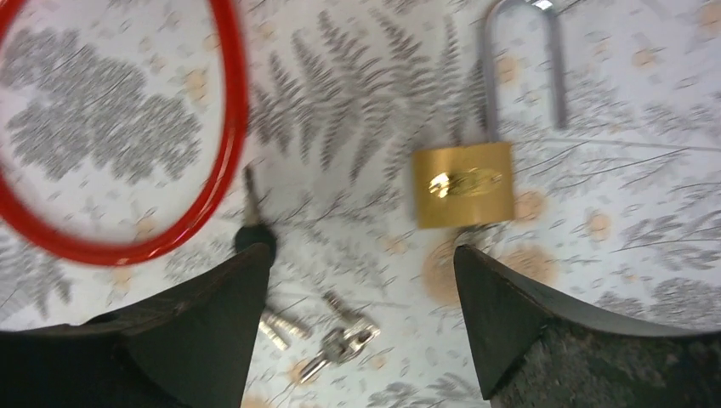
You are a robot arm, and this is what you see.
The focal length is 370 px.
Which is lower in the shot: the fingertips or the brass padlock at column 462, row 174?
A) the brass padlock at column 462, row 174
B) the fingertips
B
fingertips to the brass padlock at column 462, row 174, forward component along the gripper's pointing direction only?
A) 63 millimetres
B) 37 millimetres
A
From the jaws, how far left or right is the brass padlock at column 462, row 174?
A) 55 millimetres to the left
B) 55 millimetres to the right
B
